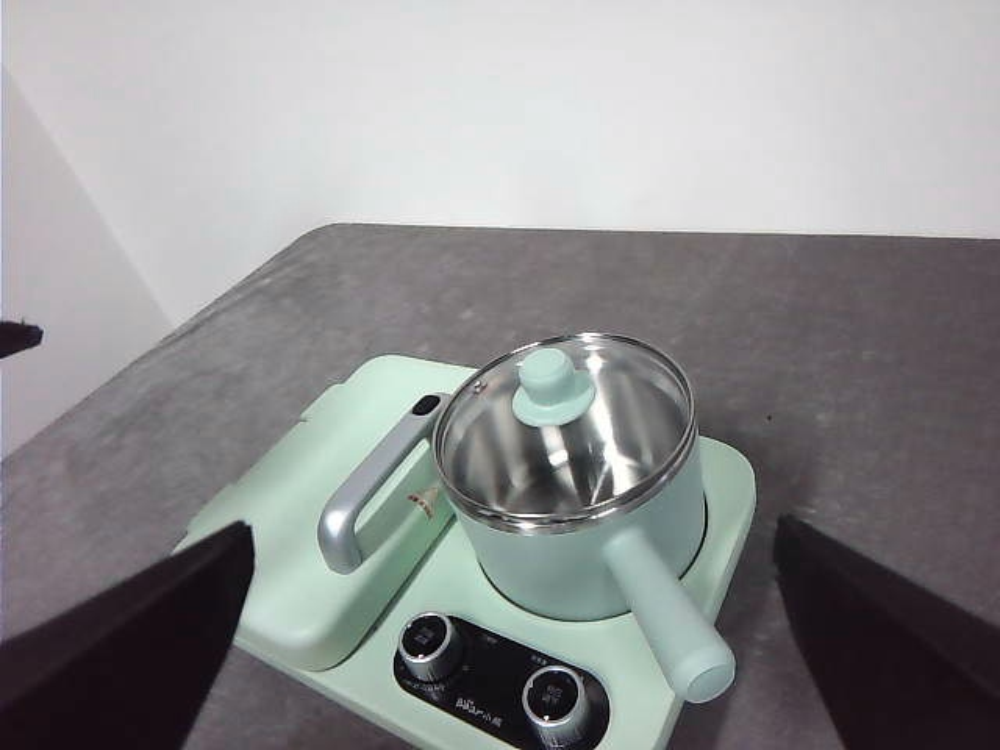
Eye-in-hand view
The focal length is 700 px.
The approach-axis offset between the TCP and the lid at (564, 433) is 26.3 cm.
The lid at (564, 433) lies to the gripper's right.
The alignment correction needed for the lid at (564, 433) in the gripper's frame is 3.0 cm to the right and 10.8 cm down.
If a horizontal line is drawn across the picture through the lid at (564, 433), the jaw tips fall below it.
